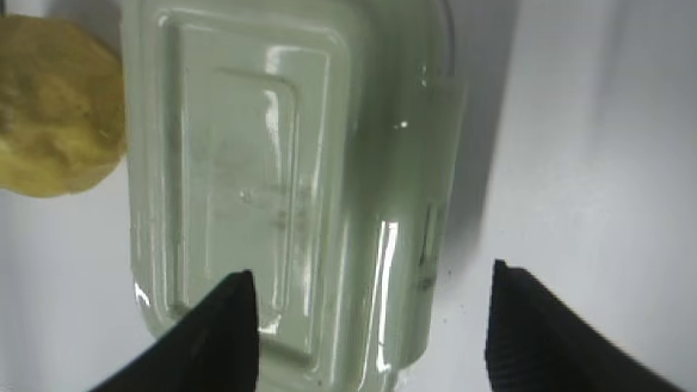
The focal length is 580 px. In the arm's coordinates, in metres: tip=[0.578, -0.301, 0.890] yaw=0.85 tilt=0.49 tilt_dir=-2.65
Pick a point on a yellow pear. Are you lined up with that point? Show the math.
Yellow pear: at (59, 83)
Going straight down, the gripper lands at: (448, 238)
Gap right in the picture ≈ -0.155 m
Gap up in the picture ≈ 0.037 m
Picture right, in the arm's axes = (cos(yaw), sin(yaw)) = (cos(0.85), sin(0.85)) = (0.660, 0.751)
Picture up, in the arm's axes = (-sin(yaw), cos(yaw)) = (-0.751, 0.660)
Move = gap right · picture right + gap up · picture up = -0.155 · (0.660, 0.751) + 0.037 · (-0.751, 0.660) = (-0.130, -0.092) m
New position = tip + move = (0.578, -0.301) + (-0.130, -0.092) = (0.448, -0.393) m
Length of the move = √((-0.130)² + (-0.092)²) = 0.159 m
Lined up (within 0.02 m)? 0.159 ≥ 0.02, so no
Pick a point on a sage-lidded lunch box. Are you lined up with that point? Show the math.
Sage-lidded lunch box: at (295, 95)
Going straight down, the gripper lands at: (448, 238)
Gap right in the picture ≈ -0.039 m
Gap up in the picture ≈ 0.040 m
Picture right, in the arm's axes = (cos(yaw), sin(yaw)) = (cos(0.85), sin(0.85)) = (0.660, 0.751)
Picture up, in the arm's axes = (-sin(yaw), cos(yaw)) = (-0.751, 0.660)
Move = gap right · picture right + gap up · picture up = -0.039 · (0.660, 0.751) + 0.040 · (-0.751, 0.660) = (-0.056, -0.003) m
New position = tip + move = (0.578, -0.301) + (-0.056, -0.003) = (0.522, -0.304) m
Length of the move = √((-0.056)² + (-0.003)²) = 0.056 m
Lined up (within 0.02 m)? 0.056 ≥ 0.02, so no
